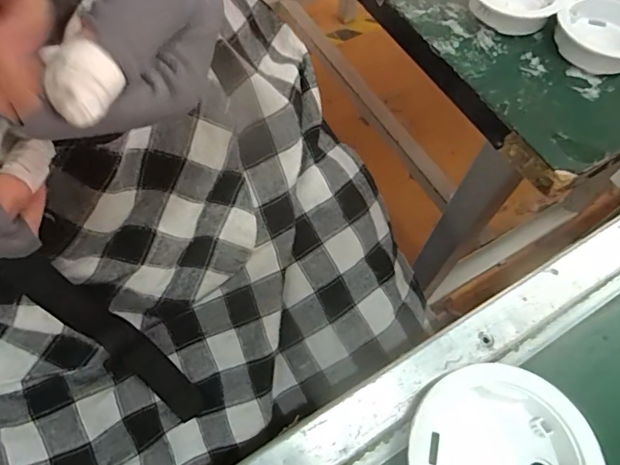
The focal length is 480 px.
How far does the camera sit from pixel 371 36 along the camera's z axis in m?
1.375

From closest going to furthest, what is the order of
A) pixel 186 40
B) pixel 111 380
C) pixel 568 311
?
pixel 186 40, pixel 568 311, pixel 111 380

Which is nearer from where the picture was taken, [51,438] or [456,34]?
[51,438]

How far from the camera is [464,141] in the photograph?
1.220m

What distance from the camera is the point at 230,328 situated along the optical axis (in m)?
0.383

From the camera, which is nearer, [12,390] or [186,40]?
[186,40]

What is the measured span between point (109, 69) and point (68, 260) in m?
0.171

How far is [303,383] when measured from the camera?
0.404m

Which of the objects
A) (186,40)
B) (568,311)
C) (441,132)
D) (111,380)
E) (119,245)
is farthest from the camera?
(441,132)

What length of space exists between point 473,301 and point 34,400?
0.932m

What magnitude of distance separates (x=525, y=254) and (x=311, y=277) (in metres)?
0.851

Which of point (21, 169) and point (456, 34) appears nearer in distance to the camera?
point (21, 169)

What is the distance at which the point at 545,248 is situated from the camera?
107.6 centimetres

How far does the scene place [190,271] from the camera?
358mm

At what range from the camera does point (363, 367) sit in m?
0.387

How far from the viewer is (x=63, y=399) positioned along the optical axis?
0.324m

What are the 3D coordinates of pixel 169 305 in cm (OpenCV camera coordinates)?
(-11.7, 6.1, 39.8)

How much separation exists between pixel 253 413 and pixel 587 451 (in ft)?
0.836

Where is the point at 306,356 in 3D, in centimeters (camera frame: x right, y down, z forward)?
(-0.3, 10.2, 39.6)

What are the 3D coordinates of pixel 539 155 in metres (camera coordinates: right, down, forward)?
(0.151, -0.051, 0.313)

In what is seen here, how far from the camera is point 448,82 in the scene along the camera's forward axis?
0.354 metres

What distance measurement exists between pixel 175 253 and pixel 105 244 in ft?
0.154

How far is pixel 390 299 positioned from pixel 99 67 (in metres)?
0.299
